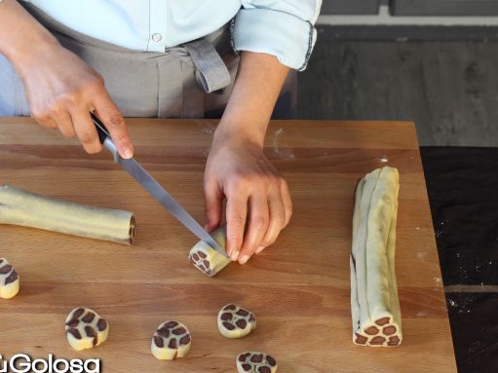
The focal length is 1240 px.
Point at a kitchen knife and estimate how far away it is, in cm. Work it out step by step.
Location: (155, 188)
Endpoints: (91, 115), (227, 256)
Span in the image = sqrt((227 - 91)^2 + (256 - 115)^2) = 196 px
Physical span: about 22.0 cm
Depth = focal length * physical span / span in the image = 1240 * 22.0 / 196 = 139.2 cm
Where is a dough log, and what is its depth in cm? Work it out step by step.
Location: (375, 260)
Endpoints: (373, 344), (375, 170)
Span in the image = sqrt((375 - 373)^2 + (344 - 170)^2) = 174 px
Physical span: about 18.9 cm
Depth = focal length * physical span / span in the image = 1240 * 18.9 / 174 = 134.7 cm
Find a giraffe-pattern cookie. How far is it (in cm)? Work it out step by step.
Location: (85, 328)
Endpoints: (65, 319), (106, 338)
Span in the image = sqrt((106 - 65)^2 + (338 - 319)^2) = 45 px
Physical span: about 4.7 cm
Depth = focal length * physical span / span in the image = 1240 * 4.7 / 45 = 129.5 cm
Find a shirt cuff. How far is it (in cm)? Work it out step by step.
Location: (275, 35)
Endpoints: (235, 22), (312, 48)
Span in the image = sqrt((312 - 235)^2 + (48 - 22)^2) = 81 px
Physical span: about 9.5 cm
Depth = focal length * physical span / span in the image = 1240 * 9.5 / 81 = 145.4 cm
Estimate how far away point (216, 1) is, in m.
1.46
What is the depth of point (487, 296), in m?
1.43
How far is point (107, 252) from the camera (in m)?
1.37
